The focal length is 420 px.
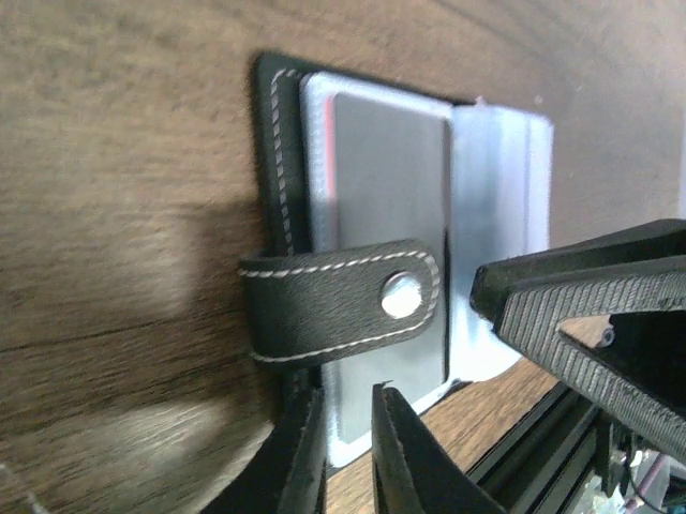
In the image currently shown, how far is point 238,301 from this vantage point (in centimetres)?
9.1

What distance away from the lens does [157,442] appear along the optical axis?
0.08 meters

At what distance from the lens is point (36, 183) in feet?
0.21

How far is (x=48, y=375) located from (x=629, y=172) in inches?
15.77

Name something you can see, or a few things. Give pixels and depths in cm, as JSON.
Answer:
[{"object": "credit card", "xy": [391, 203], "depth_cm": 11.3}]

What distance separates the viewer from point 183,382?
8.3 cm

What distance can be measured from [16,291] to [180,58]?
1.94 inches

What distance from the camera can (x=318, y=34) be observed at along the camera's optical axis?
0.333 ft

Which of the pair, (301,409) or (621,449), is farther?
(621,449)

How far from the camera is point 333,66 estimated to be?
10.5 centimetres

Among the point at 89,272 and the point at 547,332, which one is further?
the point at 547,332

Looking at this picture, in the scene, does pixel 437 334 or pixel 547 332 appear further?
pixel 437 334

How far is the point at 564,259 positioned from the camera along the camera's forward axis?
13.0 cm

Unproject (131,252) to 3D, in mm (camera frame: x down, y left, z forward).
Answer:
(-2, 39, 75)

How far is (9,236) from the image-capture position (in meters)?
0.06

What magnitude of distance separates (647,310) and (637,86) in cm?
32.6

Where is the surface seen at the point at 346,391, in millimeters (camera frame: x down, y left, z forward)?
(33, 0, 106)

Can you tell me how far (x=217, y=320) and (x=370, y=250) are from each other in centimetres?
3.5
